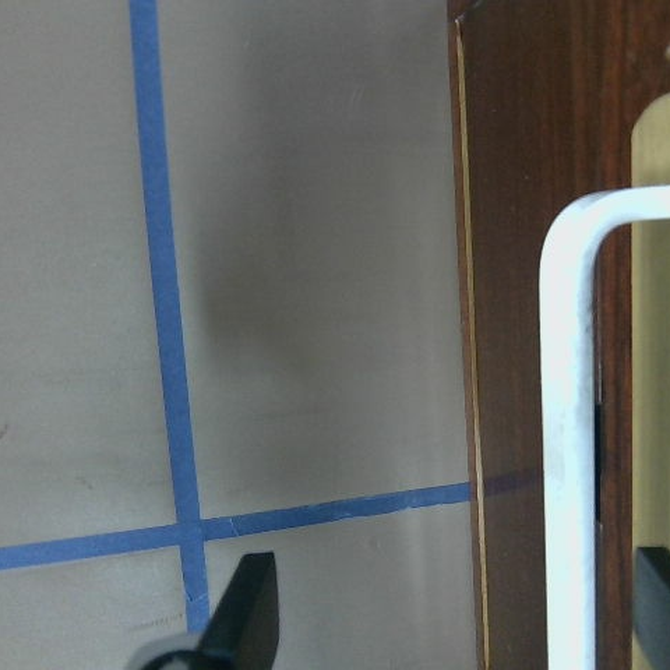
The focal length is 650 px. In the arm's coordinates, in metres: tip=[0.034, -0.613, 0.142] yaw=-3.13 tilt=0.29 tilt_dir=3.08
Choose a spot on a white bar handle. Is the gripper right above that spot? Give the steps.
White bar handle: pixel (571, 420)
Where the gripper would land: (340, 423)
Gap right in the image ≈ 0.025 m
Gap up in the image ≈ 0.039 m
Image right, in the arm's axes = (cos(yaw), sin(yaw)) = (cos(-3.13), sin(-3.13)) = (-1.000, -0.012)
Image up, in the arm's axes = (-sin(yaw), cos(yaw)) = (0.012, -1.000)
Move = gap right · image right + gap up · image up = 0.025 · (-1.000, -0.012) + 0.039 · (0.012, -1.000) = (-0.025, -0.039) m
Goal = tip + move = (0.034, -0.613) + (-0.025, -0.039) = (0.009, -0.652) m
Distance to move = √((-0.025)² + (-0.039)²) = 0.046 m
Lined up (within 0.02 m)? 0.046 ≥ 0.02, so no
